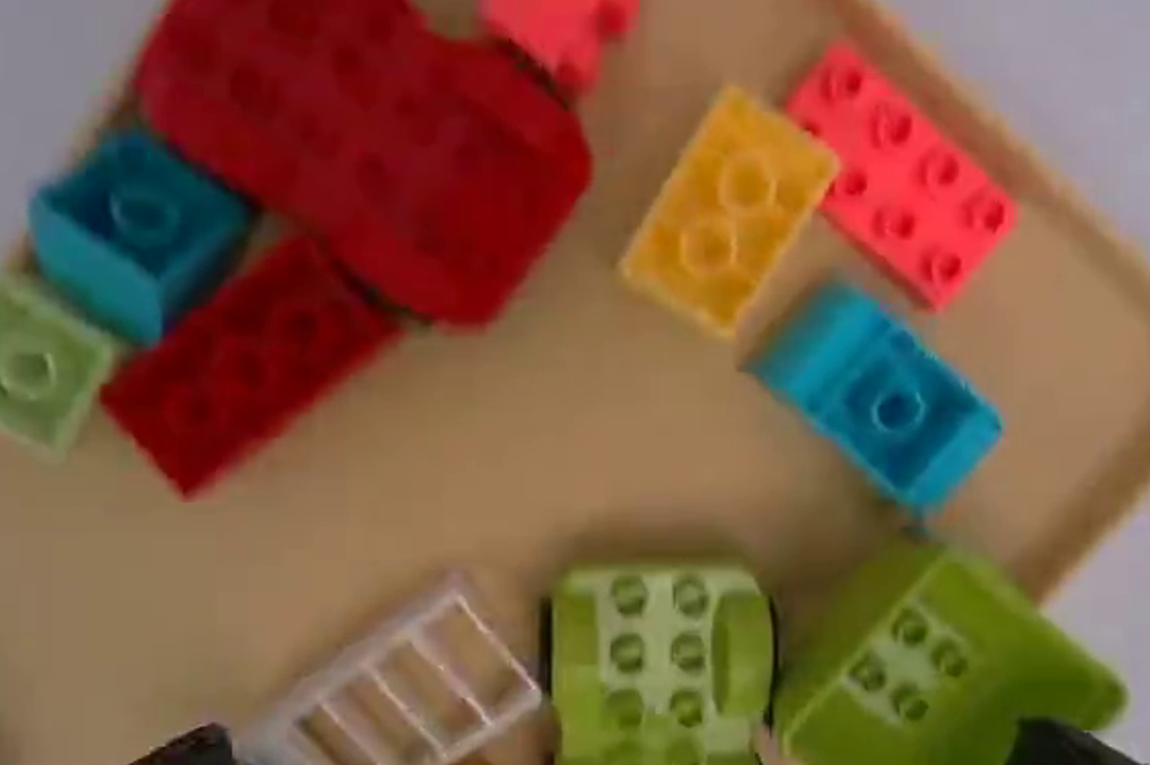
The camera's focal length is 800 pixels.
**Can I get the width of the coral brick at (904,175)?**
1.3 inches

**Is the yellow brick at (729,208) small enough across to fit a 3.1 inches opening? (Y/N)**
Y

**Please give distance of the blue brick at (884,397) from the coral brick at (904,175).**
2.2 inches

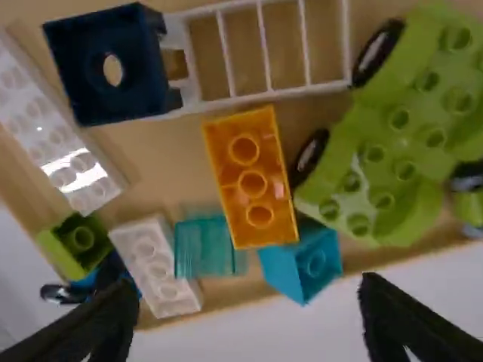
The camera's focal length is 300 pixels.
**Can I get the width of the orange brick?**
1.3 inches

